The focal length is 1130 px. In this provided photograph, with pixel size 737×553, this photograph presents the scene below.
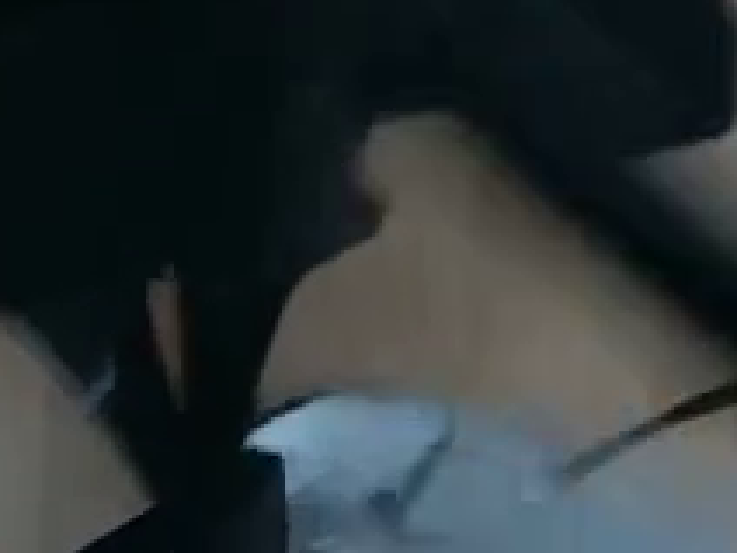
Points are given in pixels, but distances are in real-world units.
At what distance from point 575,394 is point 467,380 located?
2.5 cm

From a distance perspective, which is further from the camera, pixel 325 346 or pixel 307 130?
pixel 325 346

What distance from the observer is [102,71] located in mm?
106

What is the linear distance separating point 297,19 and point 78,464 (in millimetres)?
147

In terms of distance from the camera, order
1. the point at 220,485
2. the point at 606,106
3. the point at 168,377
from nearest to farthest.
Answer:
1. the point at 220,485
2. the point at 606,106
3. the point at 168,377

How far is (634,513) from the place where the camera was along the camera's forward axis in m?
0.246

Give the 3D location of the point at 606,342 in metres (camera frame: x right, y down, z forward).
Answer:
(0.054, 0.015, 0.252)

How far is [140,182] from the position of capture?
0.115 meters

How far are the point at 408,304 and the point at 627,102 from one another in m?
0.089

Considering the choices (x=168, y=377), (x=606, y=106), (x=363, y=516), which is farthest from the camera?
(x=363, y=516)

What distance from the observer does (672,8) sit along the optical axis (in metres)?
0.174

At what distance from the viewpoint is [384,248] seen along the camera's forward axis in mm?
248

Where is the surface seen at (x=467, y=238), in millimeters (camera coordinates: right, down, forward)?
(23, -8, 252)

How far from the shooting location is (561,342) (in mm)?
251

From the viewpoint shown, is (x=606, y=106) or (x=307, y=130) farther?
(x=606, y=106)

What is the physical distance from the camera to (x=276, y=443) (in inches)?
9.32

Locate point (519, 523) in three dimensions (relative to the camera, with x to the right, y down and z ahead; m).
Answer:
(0.033, 0.053, 0.241)

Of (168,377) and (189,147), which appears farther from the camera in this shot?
(168,377)

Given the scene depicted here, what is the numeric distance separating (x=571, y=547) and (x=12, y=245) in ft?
0.527

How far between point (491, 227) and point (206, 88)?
0.150m

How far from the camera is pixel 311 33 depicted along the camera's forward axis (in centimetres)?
11.0

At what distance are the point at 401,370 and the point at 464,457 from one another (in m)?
0.023

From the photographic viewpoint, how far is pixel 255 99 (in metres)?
0.111
